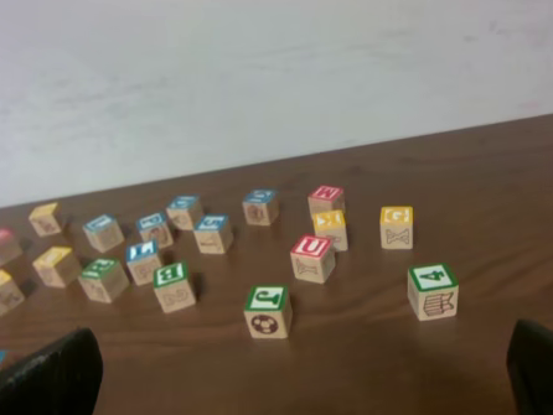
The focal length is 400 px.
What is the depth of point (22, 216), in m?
0.593
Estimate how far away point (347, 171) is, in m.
0.556
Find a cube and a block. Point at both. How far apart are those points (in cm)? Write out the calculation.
Cube: pixel (171, 275), depth ≈ 36.2 cm
Block: pixel (433, 286), depth ≈ 30.2 cm
Difference across the image ≈ 21.5 cm
Depth difference = 36.2 - 30.2 = 6.0 cm
Total distance = sqrt(difference across the image^2 + depth difference^2) = sqrt(21.5^2 + 6.0^2) = 22.3 cm
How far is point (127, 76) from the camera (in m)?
0.549
